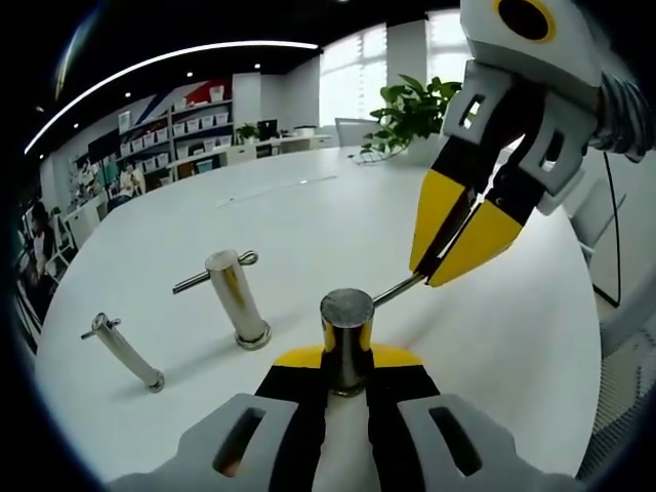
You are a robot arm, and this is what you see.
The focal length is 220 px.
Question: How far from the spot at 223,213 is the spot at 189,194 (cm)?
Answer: The spot at 189,194 and the spot at 223,213 sit about 28.3 centimetres from each other.

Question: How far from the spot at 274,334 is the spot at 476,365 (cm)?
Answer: The spot at 476,365 and the spot at 274,334 sit about 14.0 centimetres from each other.

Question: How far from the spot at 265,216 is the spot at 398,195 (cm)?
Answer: The spot at 398,195 and the spot at 265,216 sit about 24.3 centimetres from each other.

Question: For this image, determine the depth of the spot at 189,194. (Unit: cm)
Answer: Looking through the camera, the spot at 189,194 is about 48.0 centimetres away.

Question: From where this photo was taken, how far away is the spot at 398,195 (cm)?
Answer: The spot at 398,195 is at a depth of 39.6 centimetres.

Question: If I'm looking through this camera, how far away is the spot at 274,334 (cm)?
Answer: The spot at 274,334 is at a depth of 13.8 centimetres.

